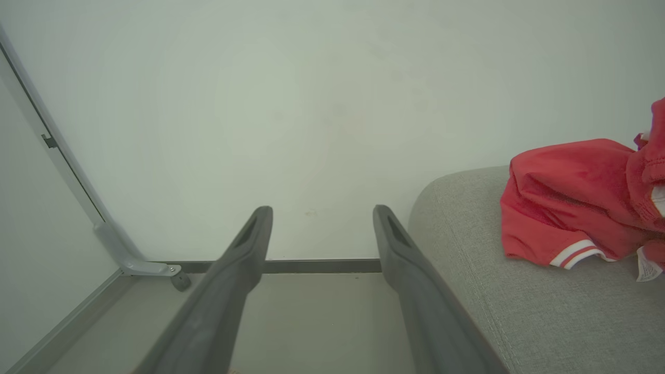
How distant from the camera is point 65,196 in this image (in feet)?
2.148

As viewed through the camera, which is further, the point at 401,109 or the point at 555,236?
the point at 401,109

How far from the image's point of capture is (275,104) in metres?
0.520

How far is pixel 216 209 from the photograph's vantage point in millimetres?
691

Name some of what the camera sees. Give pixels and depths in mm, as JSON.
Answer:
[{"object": "seat", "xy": [519, 306], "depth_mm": 227}]

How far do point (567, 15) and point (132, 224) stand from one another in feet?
3.695

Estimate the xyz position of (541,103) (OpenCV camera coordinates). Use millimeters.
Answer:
(376, -186, 445)

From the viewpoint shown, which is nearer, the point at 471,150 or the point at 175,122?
the point at 471,150

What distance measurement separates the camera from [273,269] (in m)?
0.779

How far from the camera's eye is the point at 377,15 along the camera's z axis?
0.416 meters

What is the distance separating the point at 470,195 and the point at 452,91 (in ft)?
0.683

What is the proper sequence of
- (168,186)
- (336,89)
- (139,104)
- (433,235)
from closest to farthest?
(433,235) < (336,89) < (139,104) < (168,186)

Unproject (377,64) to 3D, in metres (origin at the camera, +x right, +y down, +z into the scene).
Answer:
(0.080, -0.256, 0.454)

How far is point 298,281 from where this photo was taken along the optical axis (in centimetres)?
74.8

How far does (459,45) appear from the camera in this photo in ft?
1.378

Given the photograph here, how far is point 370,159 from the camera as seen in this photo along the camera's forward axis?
0.552 metres

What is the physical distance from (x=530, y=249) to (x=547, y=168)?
0.091 meters

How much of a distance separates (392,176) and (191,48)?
0.482 metres
